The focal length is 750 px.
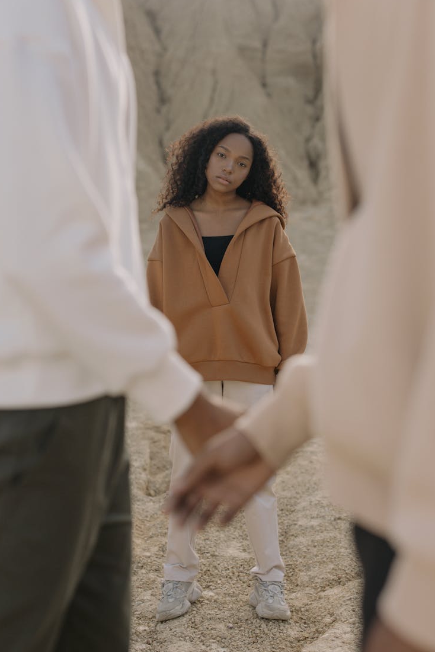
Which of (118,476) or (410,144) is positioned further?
(118,476)

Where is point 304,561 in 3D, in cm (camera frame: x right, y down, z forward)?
(35, 94, 299)

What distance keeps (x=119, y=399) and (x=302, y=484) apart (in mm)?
2702

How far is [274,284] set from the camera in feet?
9.11

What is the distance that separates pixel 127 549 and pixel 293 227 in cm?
1010

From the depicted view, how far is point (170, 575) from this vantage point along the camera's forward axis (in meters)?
2.62

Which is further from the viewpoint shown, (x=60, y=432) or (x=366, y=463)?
(x=60, y=432)

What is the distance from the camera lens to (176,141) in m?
3.32

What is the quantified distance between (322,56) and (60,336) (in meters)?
18.1

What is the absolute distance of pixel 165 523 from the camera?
11.0ft

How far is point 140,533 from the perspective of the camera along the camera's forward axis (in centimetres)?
325

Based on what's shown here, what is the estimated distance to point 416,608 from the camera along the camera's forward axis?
24.5 inches

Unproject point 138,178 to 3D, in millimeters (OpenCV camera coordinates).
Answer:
(-1279, -2389, 12092)

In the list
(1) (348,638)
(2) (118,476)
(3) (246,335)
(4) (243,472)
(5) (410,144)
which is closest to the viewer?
(5) (410,144)

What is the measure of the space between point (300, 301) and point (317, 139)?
14.2m

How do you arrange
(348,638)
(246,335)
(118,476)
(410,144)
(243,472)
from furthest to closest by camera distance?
(246,335), (348,638), (118,476), (243,472), (410,144)

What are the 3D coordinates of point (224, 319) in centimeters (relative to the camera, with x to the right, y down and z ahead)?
(3, -2, 269)

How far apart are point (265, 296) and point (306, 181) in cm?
1239

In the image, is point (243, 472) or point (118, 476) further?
point (118, 476)

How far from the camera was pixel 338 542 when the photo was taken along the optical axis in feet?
10.2

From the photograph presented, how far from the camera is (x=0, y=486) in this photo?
102 centimetres

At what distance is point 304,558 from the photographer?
302 centimetres

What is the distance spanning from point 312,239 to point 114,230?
9.60 m
